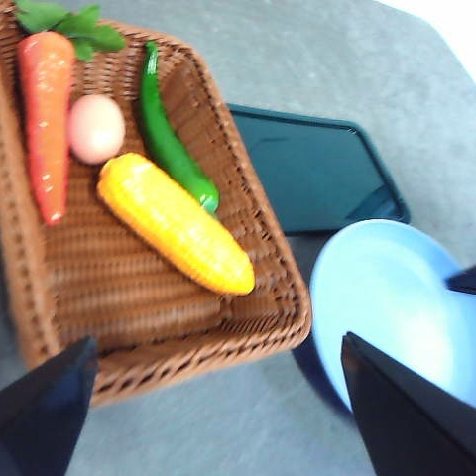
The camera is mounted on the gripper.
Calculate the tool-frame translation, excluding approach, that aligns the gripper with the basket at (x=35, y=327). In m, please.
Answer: It's 0.095 m to the left and 0.051 m down.
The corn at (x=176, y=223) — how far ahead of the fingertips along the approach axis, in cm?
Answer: 19.5 cm in the pointing direction.
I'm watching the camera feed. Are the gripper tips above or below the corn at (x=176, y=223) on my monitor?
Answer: The gripper tips appear below the corn at (x=176, y=223) in the image.
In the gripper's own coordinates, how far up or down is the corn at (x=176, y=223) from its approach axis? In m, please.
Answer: The up/down move of the end effector in its own frame that lines it up with the corn at (x=176, y=223) is 0.030 m down.
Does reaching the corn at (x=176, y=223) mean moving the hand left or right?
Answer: left
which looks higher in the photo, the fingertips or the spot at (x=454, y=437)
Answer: The fingertips are higher in the photo.
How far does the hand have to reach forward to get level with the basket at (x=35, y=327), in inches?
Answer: About 3.7 in, forward only.
